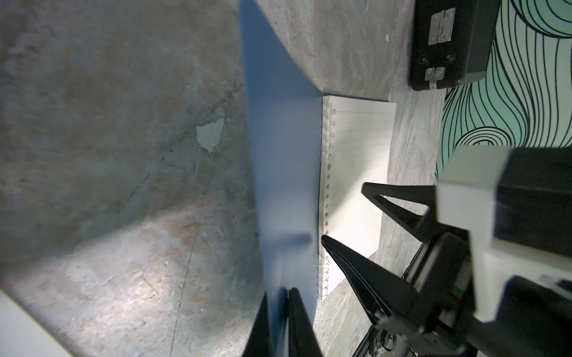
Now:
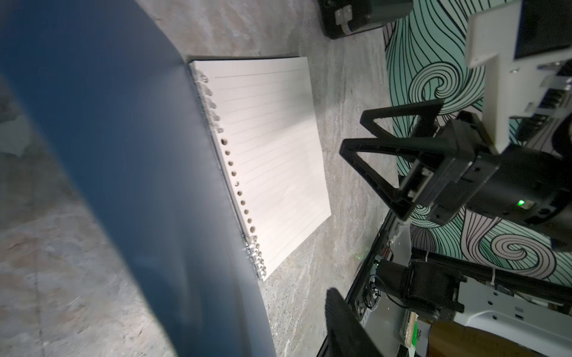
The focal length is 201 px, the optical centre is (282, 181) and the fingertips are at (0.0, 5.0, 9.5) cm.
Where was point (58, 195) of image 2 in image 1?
[221, 189]
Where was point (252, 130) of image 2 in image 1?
[347, 160]
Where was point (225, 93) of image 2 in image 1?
[341, 125]
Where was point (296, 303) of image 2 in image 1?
[333, 327]
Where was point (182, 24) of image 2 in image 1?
[325, 62]
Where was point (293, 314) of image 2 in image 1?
[329, 338]
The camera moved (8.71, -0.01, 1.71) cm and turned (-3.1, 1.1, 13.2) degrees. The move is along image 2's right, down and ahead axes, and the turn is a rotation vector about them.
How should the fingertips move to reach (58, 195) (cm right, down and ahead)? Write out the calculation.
In image 1: (221, 189)
Lens distortion: small
Corrected for the turn = (221, 189) rotated by (3.1, -1.1, -13.2) degrees = (219, 192)
Disparity in x = 219 - 58 = 161 px
Pixels from centre = 219 - 282 = -63 px
Depth = (focal length * move right - pixels from centre * move ahead) / disparity = (201 * 8.71 - (-63) * 1.71) / 161 = (1750.71 - (-107.73)) / 161 = 1858.44 / 161 = 11.5 cm
Right of the camera = (x - centre x) * depth / focal length = (58 - 282) * 11.5 / 201 = -12.8 cm
Down from the camera = (y - centre y) * depth / focal length = (195 - 181) * 11.5 / 201 = 0.8 cm
Offset = (right, down, depth) - fingertips = (-12.8, 0.8, 11.5) - (0.0, 5.0, 9.5) = (-12.8, -4.2, 2.0) cm
Would the fingertips close on that exact spot? no
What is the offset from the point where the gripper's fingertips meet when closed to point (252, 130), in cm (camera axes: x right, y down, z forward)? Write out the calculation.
In image 1: (347, 160)
Lens distortion: small
Corrected for the turn = (347, 160) rotated by (3.1, -1.1, -13.2) degrees = (336, 135)
Disparity in x = 336 - 252 = 84 px
Pixels from centre = 336 - 282 = 54 px
Depth = (focal length * move right - pixels from centre * move ahead) / disparity = (201 * 8.71 - 54 * 1.71) / 84 = (1750.71 - 92.34) / 84 = 1658.37 / 84 = 19.7 cm
Right of the camera ≈ -2.9 cm
Down from the camera ≈ -4.7 cm
Offset = (right, down, depth) - fingertips = (-2.9, -4.7, 19.7) - (0.0, 5.0, 9.5) = (-2.9, -9.7, 10.2) cm
Would the fingertips close on that exact spot? no
